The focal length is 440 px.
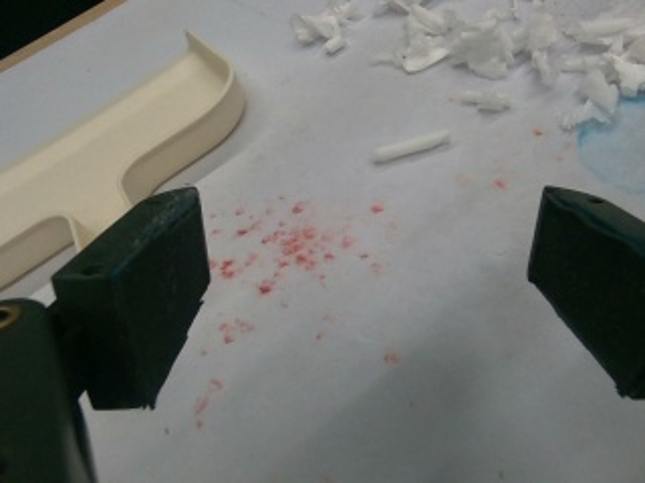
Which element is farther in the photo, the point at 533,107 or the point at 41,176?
the point at 41,176

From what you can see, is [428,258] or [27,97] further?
[27,97]

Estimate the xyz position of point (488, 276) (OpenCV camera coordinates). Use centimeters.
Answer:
(5.2, 1.1, 13.3)

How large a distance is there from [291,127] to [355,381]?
0.408 feet

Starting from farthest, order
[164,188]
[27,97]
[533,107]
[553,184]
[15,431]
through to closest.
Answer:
1. [27,97]
2. [164,188]
3. [533,107]
4. [553,184]
5. [15,431]

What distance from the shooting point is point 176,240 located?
0.090 meters

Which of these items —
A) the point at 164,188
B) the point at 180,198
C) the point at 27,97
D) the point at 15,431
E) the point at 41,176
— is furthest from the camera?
the point at 27,97

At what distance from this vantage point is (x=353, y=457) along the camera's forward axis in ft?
0.378

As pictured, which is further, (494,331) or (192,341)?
(192,341)

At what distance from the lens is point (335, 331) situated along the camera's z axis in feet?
0.453

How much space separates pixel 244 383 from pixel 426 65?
6.33 inches

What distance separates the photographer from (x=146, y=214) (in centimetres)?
9.2

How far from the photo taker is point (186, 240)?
9.5 cm

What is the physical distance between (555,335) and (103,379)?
0.361 ft

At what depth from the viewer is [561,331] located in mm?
118

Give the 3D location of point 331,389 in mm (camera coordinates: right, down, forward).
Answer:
(3, 43, 128)

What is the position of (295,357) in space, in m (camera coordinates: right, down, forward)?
(-0.008, 0.036, 0.137)

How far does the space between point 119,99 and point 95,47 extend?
0.105m

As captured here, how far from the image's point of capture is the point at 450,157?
0.544ft

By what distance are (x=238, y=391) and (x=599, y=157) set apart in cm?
14.4

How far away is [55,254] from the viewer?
19.6 cm

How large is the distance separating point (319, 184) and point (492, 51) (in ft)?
0.322

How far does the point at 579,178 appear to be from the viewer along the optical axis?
0.144m
